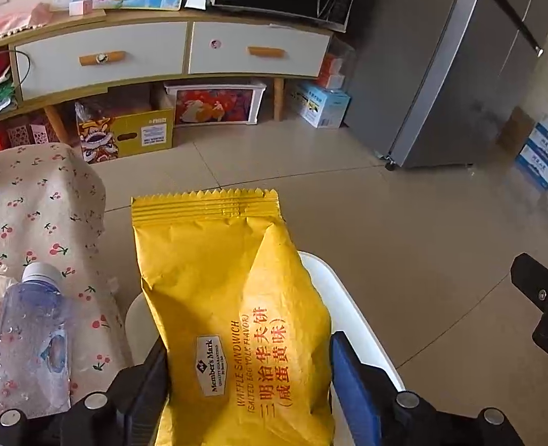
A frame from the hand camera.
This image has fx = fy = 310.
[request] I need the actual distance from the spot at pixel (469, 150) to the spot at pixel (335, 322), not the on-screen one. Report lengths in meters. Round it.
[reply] 1.34
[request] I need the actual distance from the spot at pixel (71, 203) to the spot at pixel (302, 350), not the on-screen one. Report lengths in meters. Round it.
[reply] 0.28
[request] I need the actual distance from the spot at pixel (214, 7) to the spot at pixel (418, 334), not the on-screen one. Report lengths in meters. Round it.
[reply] 0.96
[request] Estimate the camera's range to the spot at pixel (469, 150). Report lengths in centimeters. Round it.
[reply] 124
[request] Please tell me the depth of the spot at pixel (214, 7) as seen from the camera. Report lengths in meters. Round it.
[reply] 0.69
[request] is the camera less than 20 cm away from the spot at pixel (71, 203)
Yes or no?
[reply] no
